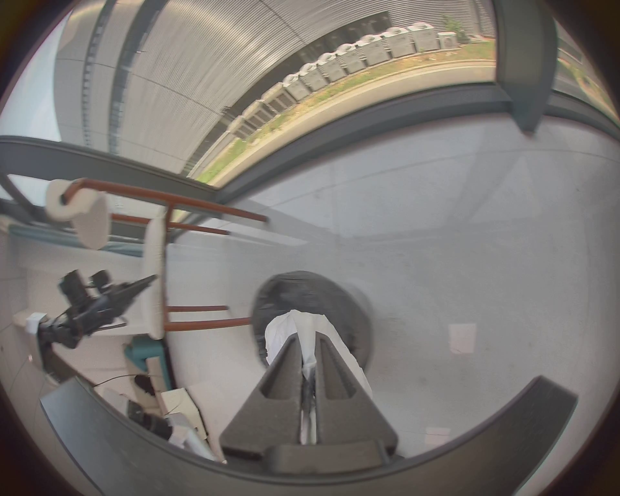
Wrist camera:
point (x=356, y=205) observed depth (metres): 0.483
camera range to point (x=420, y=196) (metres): 0.379
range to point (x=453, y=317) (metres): 0.305
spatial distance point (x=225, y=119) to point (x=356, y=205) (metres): 0.538
